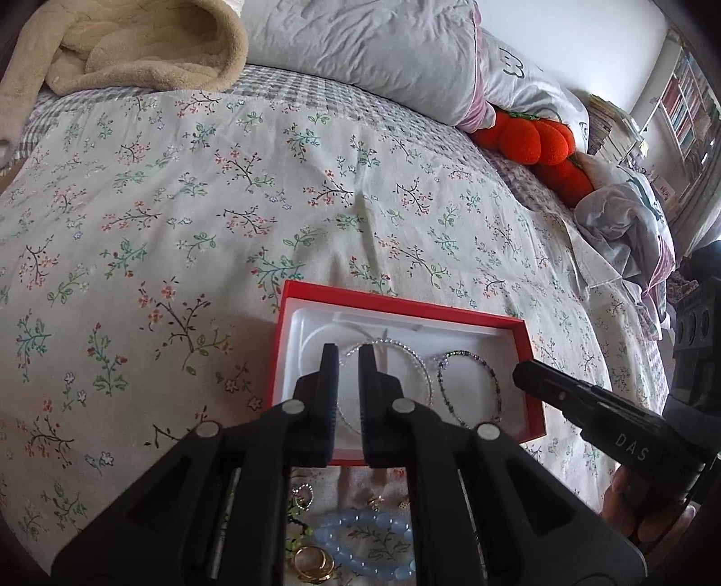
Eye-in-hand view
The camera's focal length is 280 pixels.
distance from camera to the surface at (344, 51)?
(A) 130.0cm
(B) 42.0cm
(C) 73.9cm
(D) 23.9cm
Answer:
B
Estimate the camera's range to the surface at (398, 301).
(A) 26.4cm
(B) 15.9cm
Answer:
B
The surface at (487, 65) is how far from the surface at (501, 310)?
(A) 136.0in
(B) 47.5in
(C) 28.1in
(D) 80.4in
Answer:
C
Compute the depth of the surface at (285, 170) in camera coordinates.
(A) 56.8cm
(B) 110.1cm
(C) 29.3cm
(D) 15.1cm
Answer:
C
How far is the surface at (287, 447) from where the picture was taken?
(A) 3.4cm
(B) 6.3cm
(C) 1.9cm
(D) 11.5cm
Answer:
B
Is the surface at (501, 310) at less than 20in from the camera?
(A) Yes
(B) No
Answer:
A
